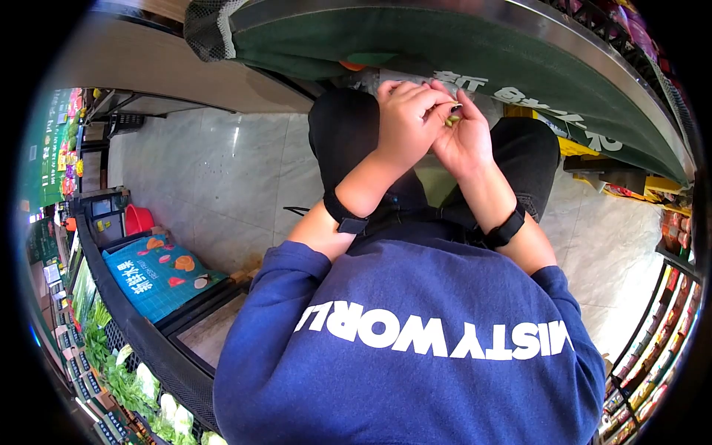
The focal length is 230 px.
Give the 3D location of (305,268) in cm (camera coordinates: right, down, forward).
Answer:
(-6.8, 5.5, 25.9)

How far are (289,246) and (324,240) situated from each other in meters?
0.045

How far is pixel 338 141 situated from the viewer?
1.365ft

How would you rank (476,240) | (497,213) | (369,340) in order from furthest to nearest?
(476,240)
(497,213)
(369,340)

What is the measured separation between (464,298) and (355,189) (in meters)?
0.173

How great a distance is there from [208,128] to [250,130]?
444 mm

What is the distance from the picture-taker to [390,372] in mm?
140

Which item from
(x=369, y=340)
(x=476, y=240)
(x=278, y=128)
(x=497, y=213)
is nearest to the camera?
(x=369, y=340)

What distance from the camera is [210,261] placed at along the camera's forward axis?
1.330 metres

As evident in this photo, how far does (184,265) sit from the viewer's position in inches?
43.47

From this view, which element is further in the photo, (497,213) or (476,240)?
(476,240)

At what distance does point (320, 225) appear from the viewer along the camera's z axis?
11.36 inches

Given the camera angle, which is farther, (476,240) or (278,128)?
(278,128)

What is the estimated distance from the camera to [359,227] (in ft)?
0.973

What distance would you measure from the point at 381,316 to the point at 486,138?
0.223m

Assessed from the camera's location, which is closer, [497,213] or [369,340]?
[369,340]

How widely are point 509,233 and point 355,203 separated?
0.638 ft

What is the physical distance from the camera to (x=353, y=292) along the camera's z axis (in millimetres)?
188

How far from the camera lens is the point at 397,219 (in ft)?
1.288

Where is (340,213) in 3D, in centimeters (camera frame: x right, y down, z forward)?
(-2.8, -1.0, 28.3)

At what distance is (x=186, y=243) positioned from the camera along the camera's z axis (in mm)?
1445

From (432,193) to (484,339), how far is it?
41.7cm

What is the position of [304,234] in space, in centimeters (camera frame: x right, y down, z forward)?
(-7.9, 1.6, 29.5)
